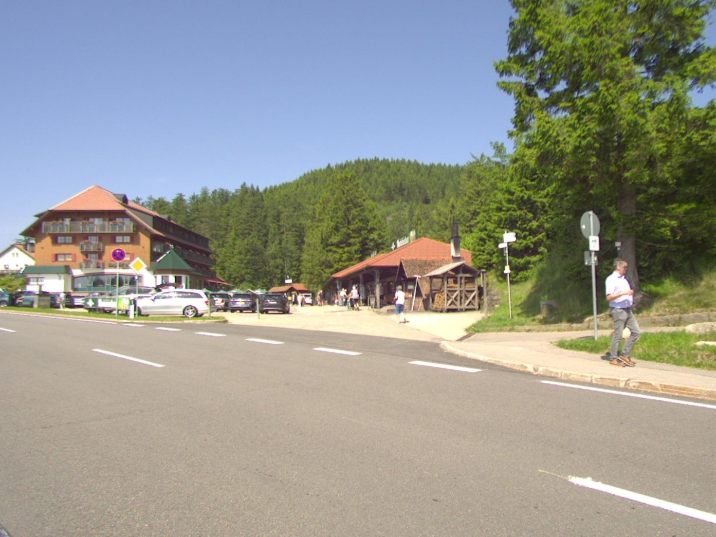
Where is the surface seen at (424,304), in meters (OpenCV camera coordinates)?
(4.62, 2.41, 35.09)

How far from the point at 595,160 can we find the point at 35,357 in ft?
46.6

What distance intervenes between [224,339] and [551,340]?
8.66m

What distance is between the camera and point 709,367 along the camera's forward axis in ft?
26.6

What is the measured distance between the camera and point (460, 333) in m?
18.0

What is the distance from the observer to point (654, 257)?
15069 mm

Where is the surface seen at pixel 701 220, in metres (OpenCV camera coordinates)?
(9.58, -1.31, 13.62)

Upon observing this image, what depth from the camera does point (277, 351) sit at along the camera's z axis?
11453 mm

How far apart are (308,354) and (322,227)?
68996 mm

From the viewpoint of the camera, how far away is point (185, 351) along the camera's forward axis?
1193 centimetres

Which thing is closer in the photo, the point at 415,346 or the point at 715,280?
the point at 415,346

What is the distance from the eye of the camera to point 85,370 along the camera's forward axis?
31.2 ft

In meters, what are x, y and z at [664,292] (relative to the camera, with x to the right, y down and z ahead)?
(9.00, 0.69, 14.34)

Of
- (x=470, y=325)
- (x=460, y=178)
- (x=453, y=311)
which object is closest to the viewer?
(x=470, y=325)

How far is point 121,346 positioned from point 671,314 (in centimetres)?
1449

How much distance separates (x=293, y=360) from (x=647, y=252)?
11.8 m

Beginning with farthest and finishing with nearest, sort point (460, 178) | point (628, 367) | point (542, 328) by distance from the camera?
1. point (460, 178)
2. point (542, 328)
3. point (628, 367)

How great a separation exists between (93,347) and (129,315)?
1448cm

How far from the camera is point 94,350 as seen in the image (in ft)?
41.2

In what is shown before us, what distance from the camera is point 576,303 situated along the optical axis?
686 inches

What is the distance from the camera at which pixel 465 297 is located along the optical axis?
29.5 m

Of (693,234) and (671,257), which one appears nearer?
(693,234)

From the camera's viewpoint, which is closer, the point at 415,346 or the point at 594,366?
the point at 594,366
